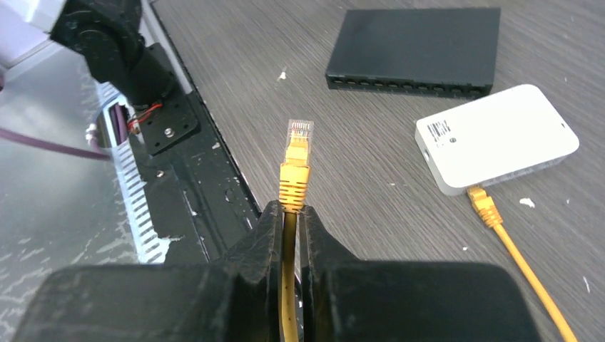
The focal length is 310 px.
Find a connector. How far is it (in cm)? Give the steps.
Pixel: (295, 169)
Edges: (280, 165), (309, 167)
Size in pixels = √((309 − 280)² + (167 − 165)²) = 29 px
Physical size ≈ 1.3 cm
Depth = focal length × physical size ÷ size in pixels = 310 × 1.3 ÷ 29 = 13.9 cm
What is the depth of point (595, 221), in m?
0.225
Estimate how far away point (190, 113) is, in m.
0.373
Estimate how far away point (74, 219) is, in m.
0.355
